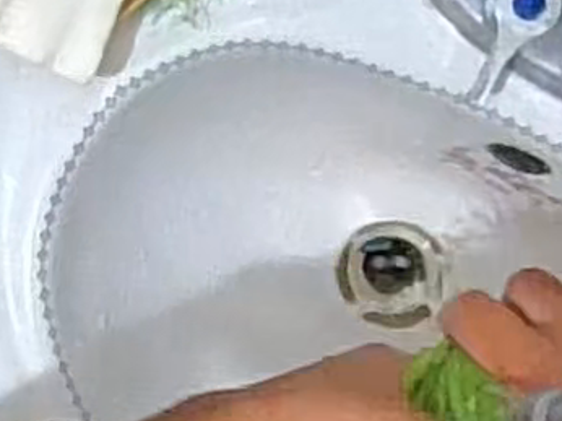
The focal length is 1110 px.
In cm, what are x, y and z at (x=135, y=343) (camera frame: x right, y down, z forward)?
(-7.8, 7.1, 60.2)

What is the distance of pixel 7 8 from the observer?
479mm

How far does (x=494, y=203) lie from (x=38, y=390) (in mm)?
306

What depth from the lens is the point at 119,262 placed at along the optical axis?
0.592 m

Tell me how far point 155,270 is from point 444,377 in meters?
0.188

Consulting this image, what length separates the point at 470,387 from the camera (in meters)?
0.476

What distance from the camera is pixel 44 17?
1.586ft

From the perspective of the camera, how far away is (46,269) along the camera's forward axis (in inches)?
21.41

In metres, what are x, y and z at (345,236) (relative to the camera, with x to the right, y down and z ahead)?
(0.039, 0.015, 0.700)

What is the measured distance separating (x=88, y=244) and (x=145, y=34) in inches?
4.61

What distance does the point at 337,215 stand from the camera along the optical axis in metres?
0.700

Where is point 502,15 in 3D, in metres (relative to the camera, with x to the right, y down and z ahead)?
(0.100, -0.088, 0.506)

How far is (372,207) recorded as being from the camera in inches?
27.89

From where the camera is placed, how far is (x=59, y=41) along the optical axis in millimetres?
487

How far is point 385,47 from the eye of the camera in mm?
550

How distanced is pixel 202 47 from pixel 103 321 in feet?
0.512
